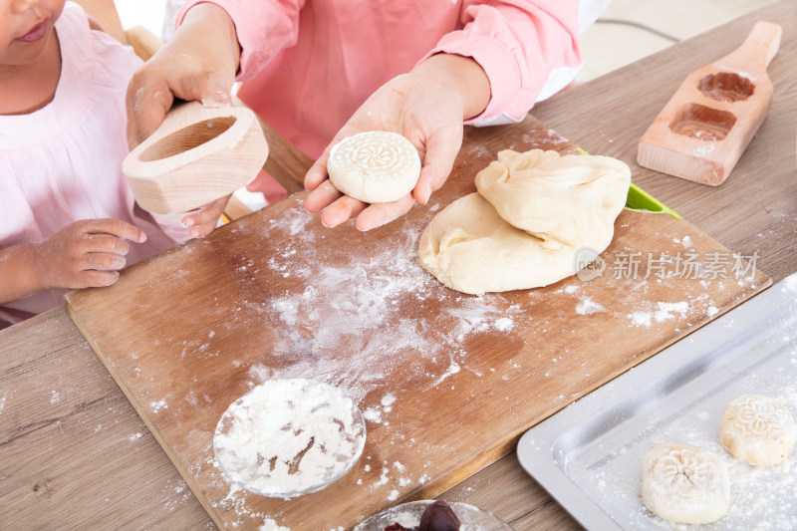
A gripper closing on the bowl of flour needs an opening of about 11.7 cm.
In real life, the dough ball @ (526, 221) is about 20.4 cm long.
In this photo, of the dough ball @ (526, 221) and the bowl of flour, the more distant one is the dough ball.
